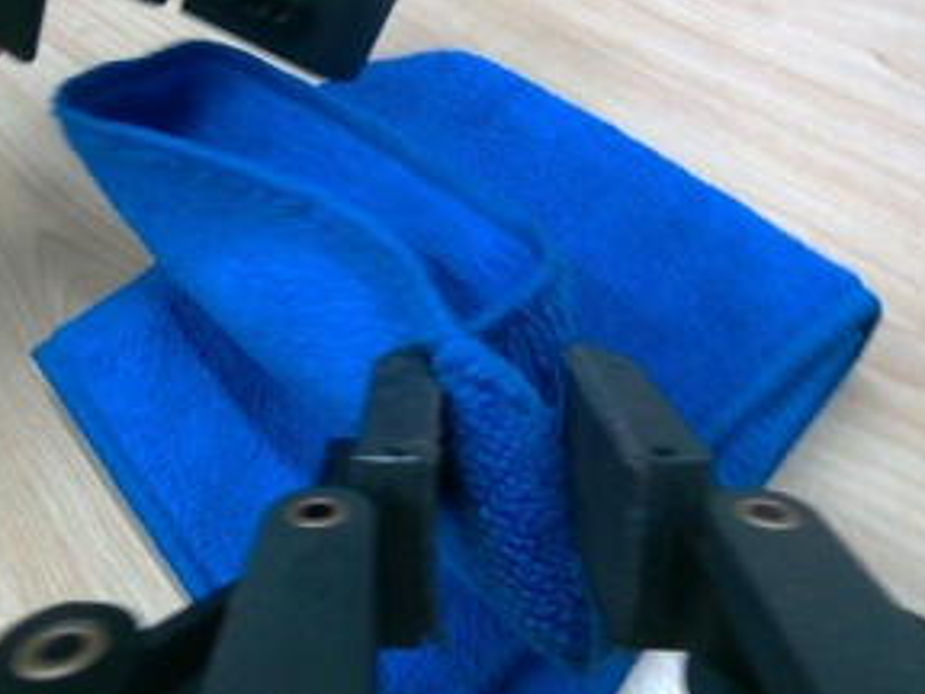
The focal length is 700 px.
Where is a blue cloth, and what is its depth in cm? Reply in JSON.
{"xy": [319, 268], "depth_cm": 10.4}
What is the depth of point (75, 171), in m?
0.247
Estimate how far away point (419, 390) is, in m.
0.087
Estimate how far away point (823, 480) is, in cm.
14.6
